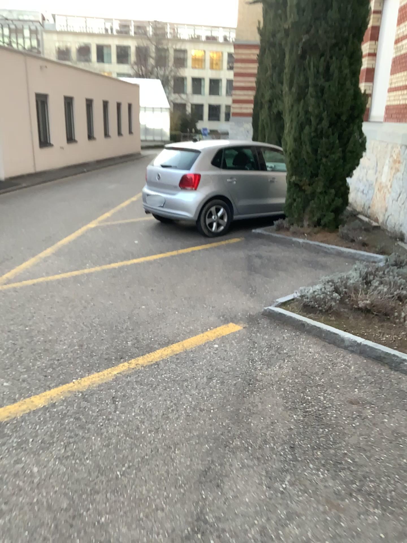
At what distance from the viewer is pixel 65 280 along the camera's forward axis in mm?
4766

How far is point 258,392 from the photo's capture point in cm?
283

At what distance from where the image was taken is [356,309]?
3879 millimetres

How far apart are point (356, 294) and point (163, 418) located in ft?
7.21

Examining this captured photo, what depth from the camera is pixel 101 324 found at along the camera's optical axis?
3.74 meters

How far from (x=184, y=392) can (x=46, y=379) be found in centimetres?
90

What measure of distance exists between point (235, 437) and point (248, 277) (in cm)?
261

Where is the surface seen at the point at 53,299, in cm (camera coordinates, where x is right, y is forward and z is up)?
(-141, 427, -32)

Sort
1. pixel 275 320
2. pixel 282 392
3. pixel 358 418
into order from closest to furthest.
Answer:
pixel 358 418 < pixel 282 392 < pixel 275 320

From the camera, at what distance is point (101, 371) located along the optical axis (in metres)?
2.95

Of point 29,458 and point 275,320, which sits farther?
point 275,320

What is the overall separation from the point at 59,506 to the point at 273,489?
949mm

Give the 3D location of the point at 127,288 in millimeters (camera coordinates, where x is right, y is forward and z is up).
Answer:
(-763, 4582, -232)

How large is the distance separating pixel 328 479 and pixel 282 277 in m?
2.90

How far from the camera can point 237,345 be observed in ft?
11.3

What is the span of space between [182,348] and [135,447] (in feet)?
3.64

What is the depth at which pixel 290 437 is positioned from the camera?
241 centimetres

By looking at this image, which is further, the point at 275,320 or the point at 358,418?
the point at 275,320

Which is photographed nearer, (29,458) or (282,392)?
(29,458)

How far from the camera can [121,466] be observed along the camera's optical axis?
2193 mm

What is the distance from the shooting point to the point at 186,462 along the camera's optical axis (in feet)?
7.31

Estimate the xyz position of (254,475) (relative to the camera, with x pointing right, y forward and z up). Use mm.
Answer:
(246, 2152, -995)

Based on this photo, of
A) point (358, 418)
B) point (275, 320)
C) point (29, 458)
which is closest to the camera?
point (29, 458)
